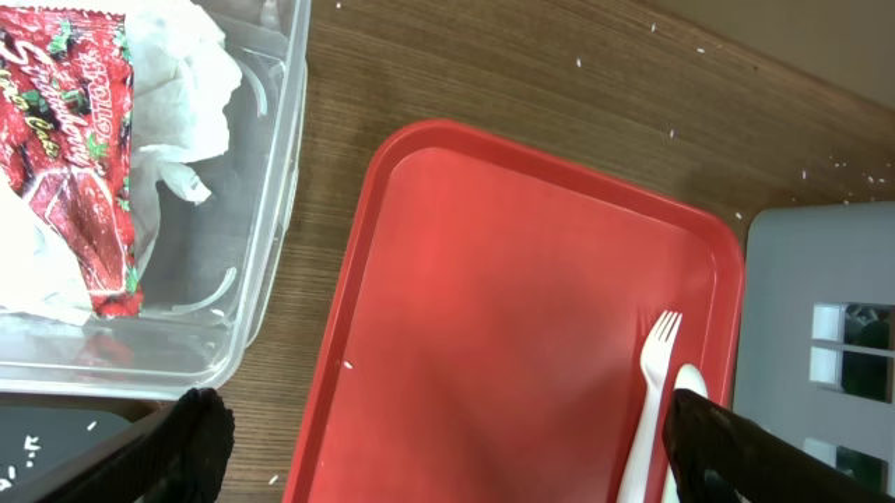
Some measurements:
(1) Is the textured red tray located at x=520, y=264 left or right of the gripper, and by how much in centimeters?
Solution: 5.0 cm right
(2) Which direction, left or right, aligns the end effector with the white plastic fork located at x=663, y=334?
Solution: right
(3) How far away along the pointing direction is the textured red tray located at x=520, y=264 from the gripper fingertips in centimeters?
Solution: 20.4 cm
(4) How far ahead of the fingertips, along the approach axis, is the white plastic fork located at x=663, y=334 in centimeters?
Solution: 20.7 cm
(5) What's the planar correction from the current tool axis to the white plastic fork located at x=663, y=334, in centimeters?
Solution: 16.2 cm right; 13.2 cm down
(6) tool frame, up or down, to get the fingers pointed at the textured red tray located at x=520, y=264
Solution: down
